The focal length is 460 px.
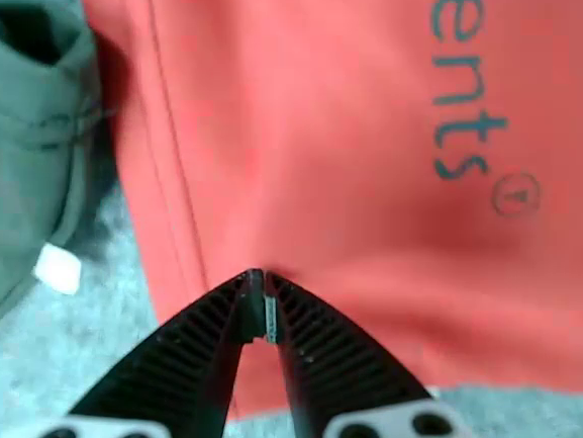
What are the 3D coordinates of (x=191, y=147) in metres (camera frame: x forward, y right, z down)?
(0.113, -0.025, -0.018)

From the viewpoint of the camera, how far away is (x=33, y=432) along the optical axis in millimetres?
73

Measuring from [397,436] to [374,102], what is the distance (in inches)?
2.78

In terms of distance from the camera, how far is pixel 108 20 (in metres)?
0.10

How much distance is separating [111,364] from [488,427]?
135 mm

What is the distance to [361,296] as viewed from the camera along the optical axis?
0.423ft

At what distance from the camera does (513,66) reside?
105mm

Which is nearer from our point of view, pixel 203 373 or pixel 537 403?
pixel 203 373

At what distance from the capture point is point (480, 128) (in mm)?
111

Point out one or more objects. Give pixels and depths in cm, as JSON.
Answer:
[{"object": "red shirt", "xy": [355, 122], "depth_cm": 11.0}, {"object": "grey-green cloth", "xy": [31, 122], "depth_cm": 8.7}, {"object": "small white tag", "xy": [57, 268], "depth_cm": 12.7}]

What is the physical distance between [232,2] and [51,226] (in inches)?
2.72

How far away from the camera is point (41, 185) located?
3.97 inches

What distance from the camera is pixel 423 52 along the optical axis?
10.4 cm

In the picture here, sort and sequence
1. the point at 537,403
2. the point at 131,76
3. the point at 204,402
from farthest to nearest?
the point at 537,403, the point at 131,76, the point at 204,402

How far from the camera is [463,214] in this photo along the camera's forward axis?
0.12m

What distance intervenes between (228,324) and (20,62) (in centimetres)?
6.5

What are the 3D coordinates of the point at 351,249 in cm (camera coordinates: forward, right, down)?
(12.3, 1.6, 0.8)

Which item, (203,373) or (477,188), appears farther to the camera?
(477,188)
